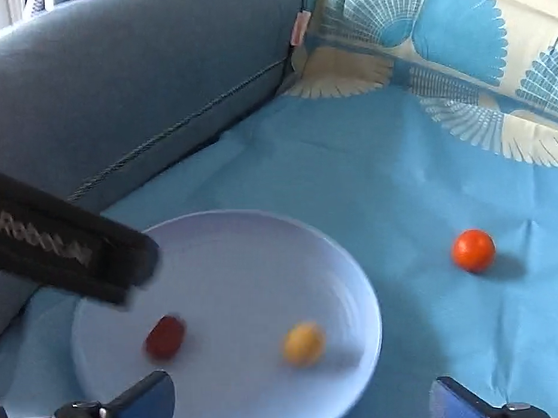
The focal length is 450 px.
Question: Mirror the photo across its vertical centre line. From the dark red date, which way is the small yellow fruit near x=302, y=344 now, left or right?
Answer: Left.

Question: After spinning the image a full circle, would the orange fruit near x=473, y=250 lie right or left of centre?
Answer: Right.

Question: If the small yellow fruit near x=302, y=344 and the orange fruit near x=473, y=250 traded places in a tray, with the orange fruit near x=473, y=250 moving to where the small yellow fruit near x=302, y=344 is, which way in the image would the orange fruit near x=473, y=250 move, left or right?
Answer: Left.

Question: From which side should air be blown at the dark red date to move it toward the photo's middle, left or right?
Answer: Left.

